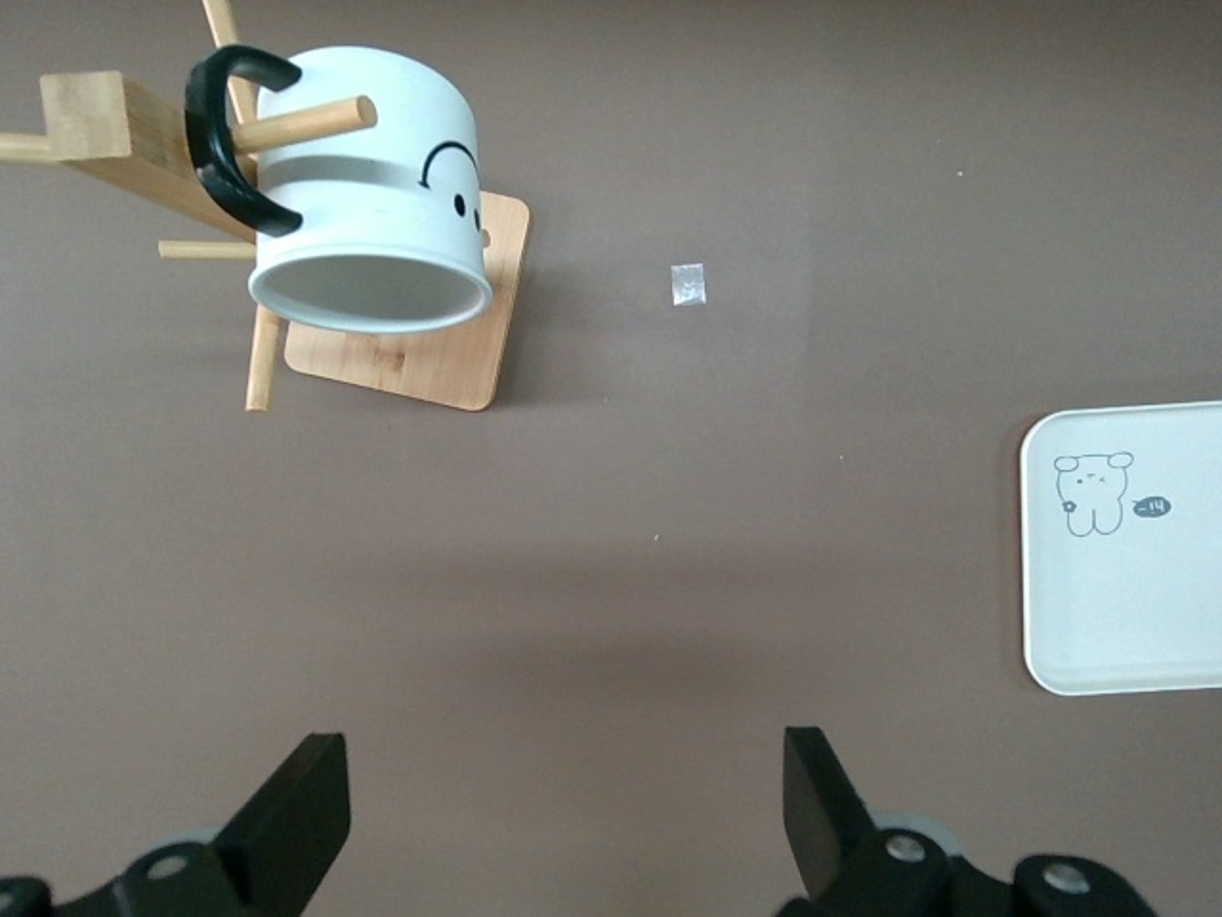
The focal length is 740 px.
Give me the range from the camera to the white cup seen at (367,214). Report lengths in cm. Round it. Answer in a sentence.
The white cup seen at (367,214) appears at a camera distance of 27 centimeters.
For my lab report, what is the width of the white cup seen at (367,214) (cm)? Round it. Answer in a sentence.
A gripper closing on the white cup seen at (367,214) needs an opening of about 10 centimeters.
